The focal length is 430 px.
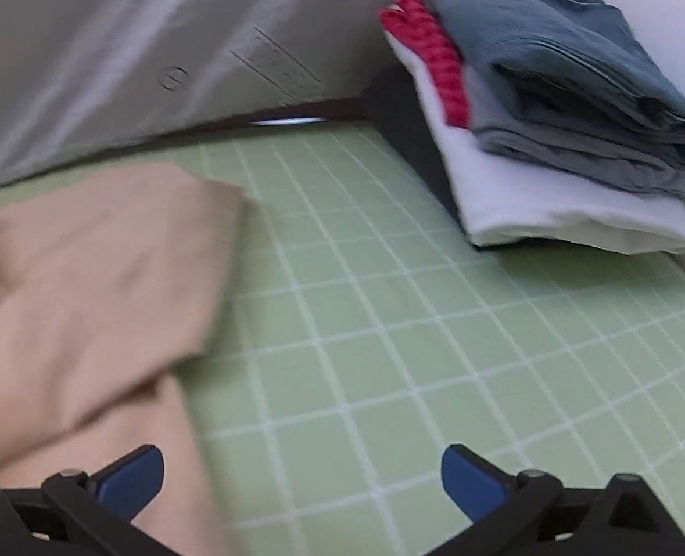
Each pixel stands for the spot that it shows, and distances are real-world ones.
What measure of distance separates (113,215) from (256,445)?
0.853ft

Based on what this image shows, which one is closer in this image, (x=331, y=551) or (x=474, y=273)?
(x=331, y=551)

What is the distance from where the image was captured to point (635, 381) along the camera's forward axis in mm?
225

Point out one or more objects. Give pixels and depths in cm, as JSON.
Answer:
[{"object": "mat", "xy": [413, 345], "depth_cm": 23.5}]

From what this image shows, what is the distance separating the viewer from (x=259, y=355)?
0.22 m

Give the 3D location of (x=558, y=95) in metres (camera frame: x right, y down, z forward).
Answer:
(0.156, -0.136, 0.266)

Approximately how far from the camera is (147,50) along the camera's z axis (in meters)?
0.38

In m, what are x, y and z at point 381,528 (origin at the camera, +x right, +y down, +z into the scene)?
(0.017, 0.099, 0.151)

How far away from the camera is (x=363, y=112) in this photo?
53.7 centimetres

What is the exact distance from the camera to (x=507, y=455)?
18.2cm

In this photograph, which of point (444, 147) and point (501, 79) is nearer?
point (501, 79)

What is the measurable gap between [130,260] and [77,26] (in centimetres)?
31.0

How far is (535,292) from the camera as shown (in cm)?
28.6

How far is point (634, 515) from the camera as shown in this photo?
0.07m

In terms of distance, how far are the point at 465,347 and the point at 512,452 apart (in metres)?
0.07

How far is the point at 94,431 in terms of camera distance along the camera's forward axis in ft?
0.56

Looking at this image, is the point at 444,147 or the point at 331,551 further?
the point at 444,147

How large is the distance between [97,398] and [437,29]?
1.179 feet
